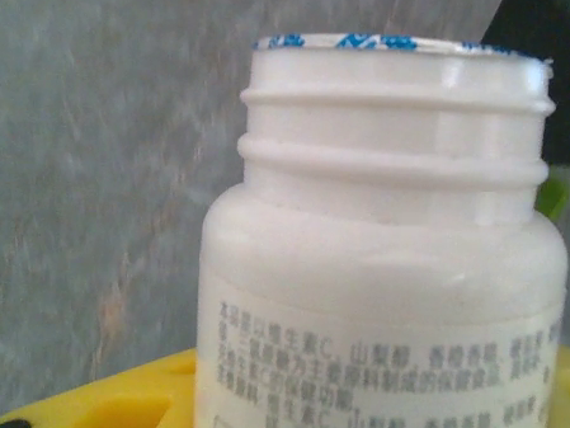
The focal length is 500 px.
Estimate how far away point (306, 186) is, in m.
0.054
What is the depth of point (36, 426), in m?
0.061
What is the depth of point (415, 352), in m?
0.050
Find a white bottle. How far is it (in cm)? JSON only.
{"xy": [386, 286], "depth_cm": 4.9}
